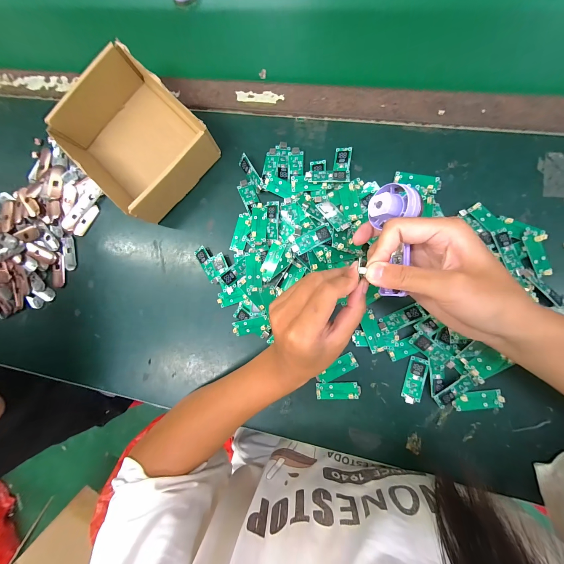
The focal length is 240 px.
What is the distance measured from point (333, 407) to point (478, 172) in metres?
0.320

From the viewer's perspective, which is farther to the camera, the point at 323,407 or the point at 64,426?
the point at 64,426

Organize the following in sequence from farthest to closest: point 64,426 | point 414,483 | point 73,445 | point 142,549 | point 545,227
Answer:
1. point 73,445
2. point 64,426
3. point 545,227
4. point 414,483
5. point 142,549

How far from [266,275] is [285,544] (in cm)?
24.7

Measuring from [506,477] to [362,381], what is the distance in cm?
17.9

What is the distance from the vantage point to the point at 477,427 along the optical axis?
0.884ft

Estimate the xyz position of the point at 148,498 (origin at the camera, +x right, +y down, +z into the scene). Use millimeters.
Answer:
(-124, 201, 226)

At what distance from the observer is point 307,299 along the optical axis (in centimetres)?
18.6

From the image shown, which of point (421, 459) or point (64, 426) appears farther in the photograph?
point (64, 426)

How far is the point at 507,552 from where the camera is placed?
15.6 centimetres

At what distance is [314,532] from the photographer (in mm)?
209

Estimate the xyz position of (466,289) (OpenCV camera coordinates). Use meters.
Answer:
(0.117, 0.005, 0.154)

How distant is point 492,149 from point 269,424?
0.412 meters

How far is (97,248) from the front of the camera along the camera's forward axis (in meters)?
0.343

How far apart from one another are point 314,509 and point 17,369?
450 mm

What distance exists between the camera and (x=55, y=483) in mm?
1076

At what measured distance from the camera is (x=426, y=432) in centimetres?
27.6

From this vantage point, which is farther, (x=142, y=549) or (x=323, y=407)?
(x=323, y=407)

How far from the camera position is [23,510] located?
3.479ft

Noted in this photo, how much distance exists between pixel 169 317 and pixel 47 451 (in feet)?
4.618

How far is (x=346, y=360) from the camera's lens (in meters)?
0.290

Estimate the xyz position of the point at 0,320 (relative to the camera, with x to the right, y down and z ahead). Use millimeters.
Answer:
(-411, 57, 355)

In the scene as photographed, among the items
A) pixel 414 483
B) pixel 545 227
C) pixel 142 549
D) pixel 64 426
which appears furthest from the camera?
pixel 64 426
